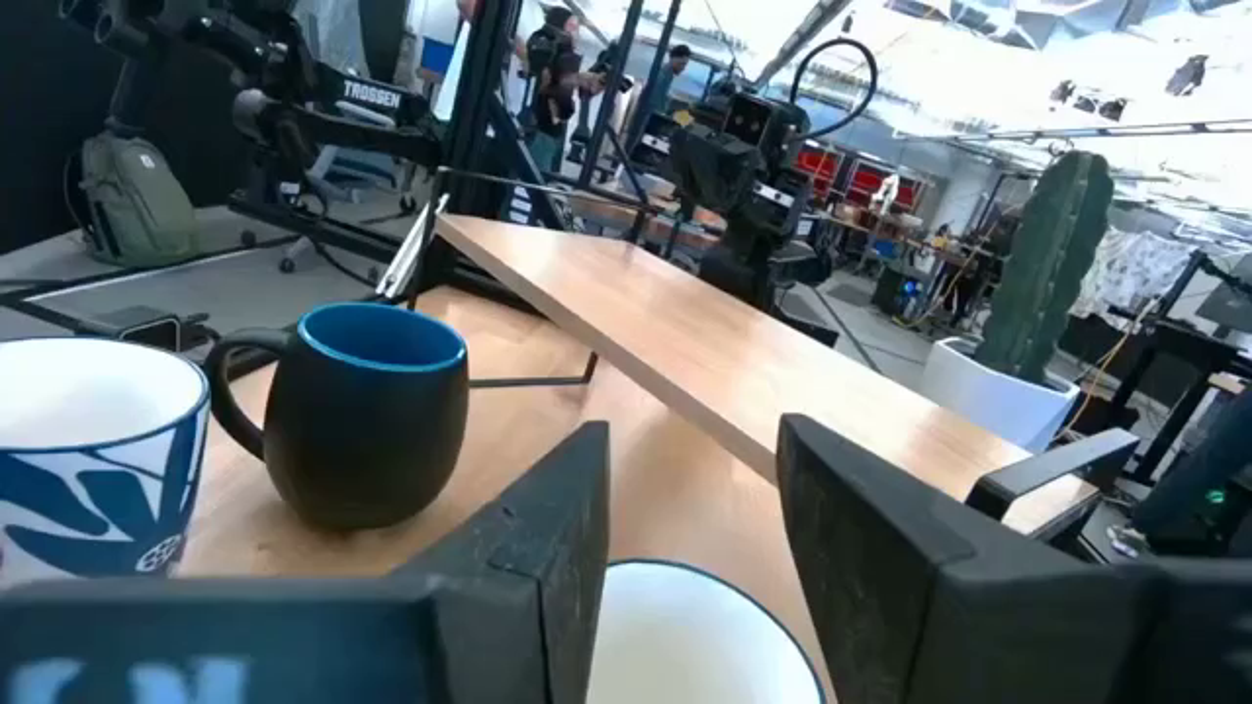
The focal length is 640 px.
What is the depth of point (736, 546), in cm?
44.5
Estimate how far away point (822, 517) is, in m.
0.085
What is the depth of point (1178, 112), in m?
4.122
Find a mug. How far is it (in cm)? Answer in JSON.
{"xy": [358, 442], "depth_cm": 31.2}
